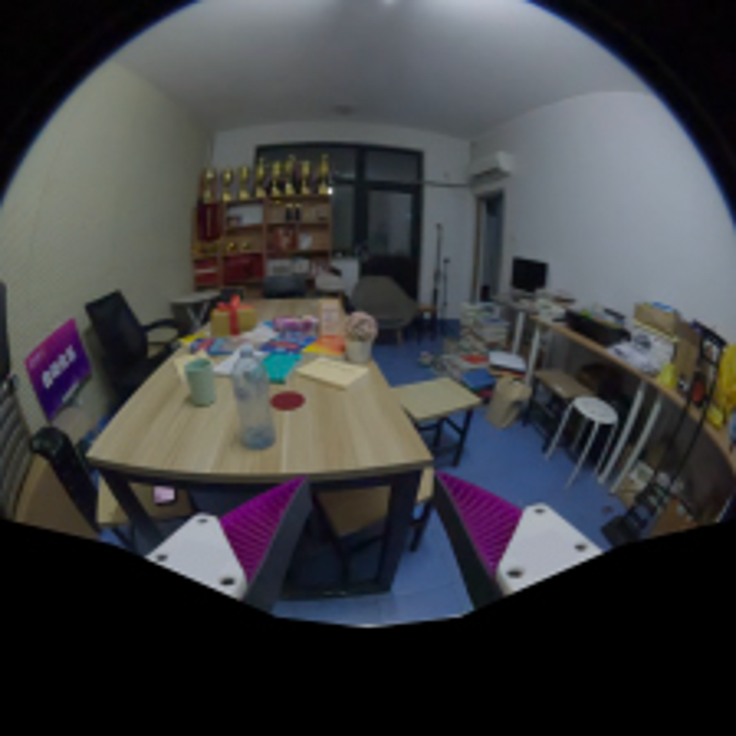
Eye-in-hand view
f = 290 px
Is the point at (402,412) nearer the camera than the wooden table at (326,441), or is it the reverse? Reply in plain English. In the comparison between the point at (402,412) and the wooden table at (326,441), the closer to the camera is the wooden table at (326,441).
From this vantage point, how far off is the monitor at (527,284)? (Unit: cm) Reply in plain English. In camera coordinates, the monitor at (527,284) has a depth of 255.2 centimetres.
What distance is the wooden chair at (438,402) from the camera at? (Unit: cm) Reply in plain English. The camera sees the wooden chair at (438,402) at a depth of 135.4 centimetres.
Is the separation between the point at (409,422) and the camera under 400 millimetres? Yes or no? no
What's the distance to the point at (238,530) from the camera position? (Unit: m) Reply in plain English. The point at (238,530) has a depth from the camera of 0.089 metres.
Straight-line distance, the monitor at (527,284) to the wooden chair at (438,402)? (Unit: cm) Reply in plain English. The vector from the monitor at (527,284) to the wooden chair at (438,402) has a length of 203.5 centimetres.
